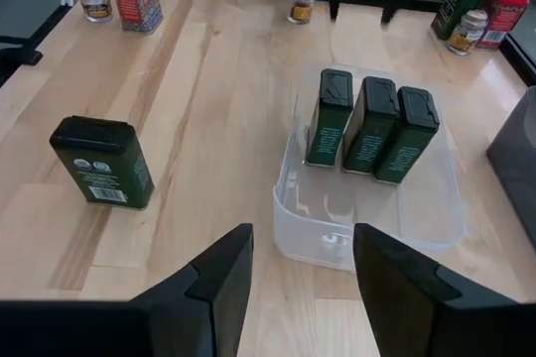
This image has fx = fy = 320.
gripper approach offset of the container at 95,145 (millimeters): 135
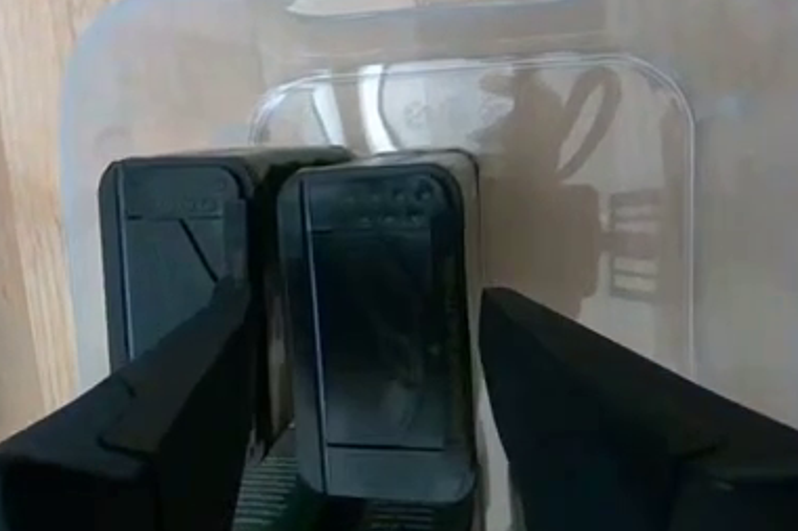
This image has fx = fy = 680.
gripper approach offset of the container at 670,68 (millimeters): 77
